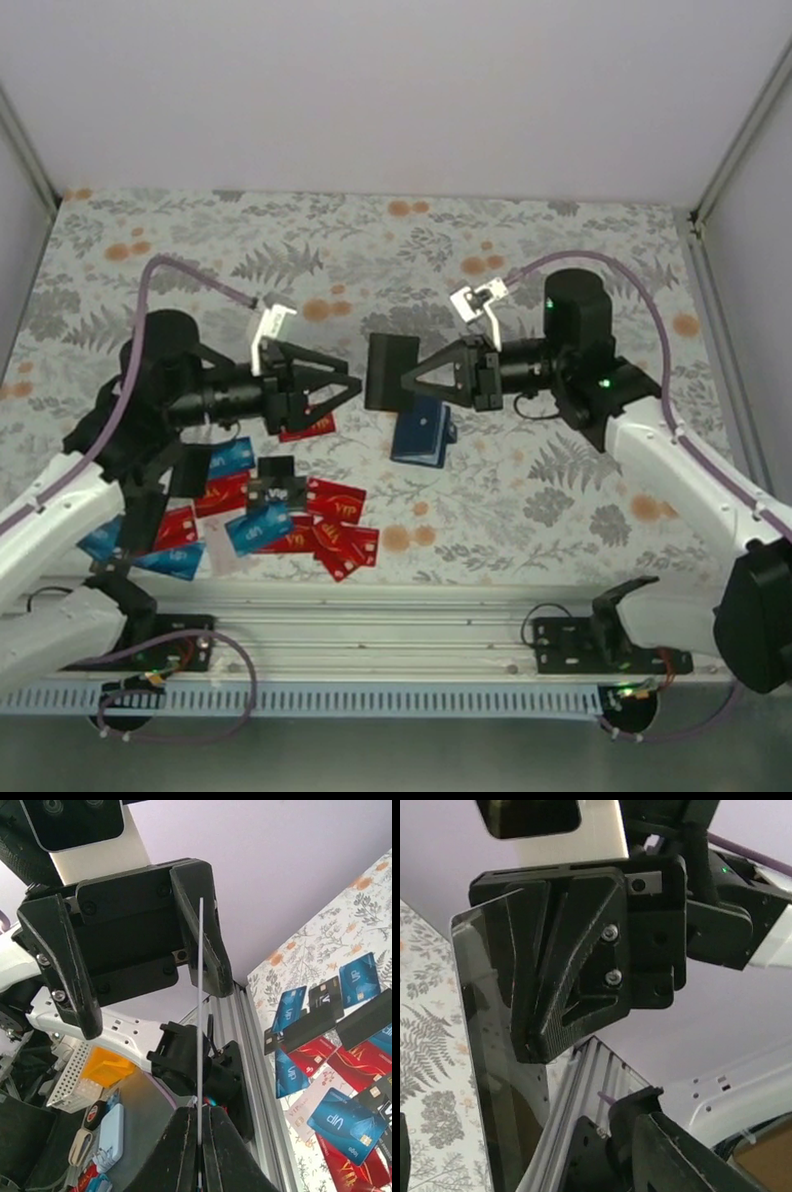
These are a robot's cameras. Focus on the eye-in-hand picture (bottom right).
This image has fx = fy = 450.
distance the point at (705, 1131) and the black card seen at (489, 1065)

Around 381mm.

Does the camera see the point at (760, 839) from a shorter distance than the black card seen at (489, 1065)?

No.

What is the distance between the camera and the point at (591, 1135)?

The point at (591, 1135) sits about 605mm away.

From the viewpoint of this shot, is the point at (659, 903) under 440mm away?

Yes.

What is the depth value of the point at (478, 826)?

Maybe 687mm.

